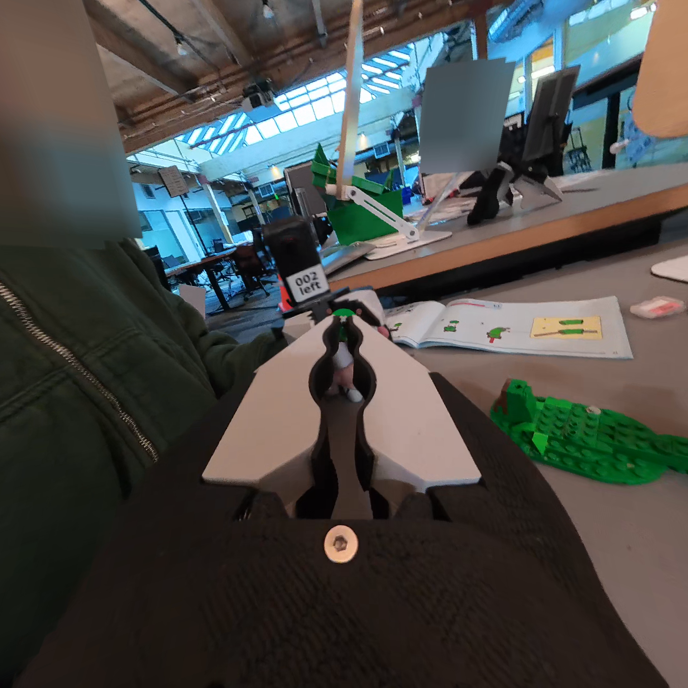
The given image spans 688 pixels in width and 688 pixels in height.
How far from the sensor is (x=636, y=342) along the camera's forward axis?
0.872 ft

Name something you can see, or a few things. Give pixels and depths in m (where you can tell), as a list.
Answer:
- green baseplate build (595, 439): 0.184 m
- open instruction booklet (514, 328): 0.340 m
- green dome (341, 313)

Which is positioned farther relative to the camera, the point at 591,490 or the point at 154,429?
the point at 154,429

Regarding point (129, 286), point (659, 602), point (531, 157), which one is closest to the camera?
point (659, 602)

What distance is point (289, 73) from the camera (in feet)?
15.83

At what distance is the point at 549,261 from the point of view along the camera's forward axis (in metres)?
0.48

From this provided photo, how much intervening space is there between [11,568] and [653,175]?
89.7cm

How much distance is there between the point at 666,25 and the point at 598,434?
0.43m

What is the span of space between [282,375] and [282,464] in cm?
3.4

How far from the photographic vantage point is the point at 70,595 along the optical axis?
0.14 m

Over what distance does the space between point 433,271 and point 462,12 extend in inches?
264.09

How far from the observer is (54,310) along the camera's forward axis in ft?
0.65

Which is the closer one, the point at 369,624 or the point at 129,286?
the point at 369,624

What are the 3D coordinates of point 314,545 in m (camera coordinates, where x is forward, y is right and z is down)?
(0.050, -0.005, 0.035)

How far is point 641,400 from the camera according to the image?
21.1cm

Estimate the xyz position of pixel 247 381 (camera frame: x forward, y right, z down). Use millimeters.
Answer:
(93, -31, 12)

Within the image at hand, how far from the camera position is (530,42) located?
194.20 inches

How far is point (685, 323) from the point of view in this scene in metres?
0.27
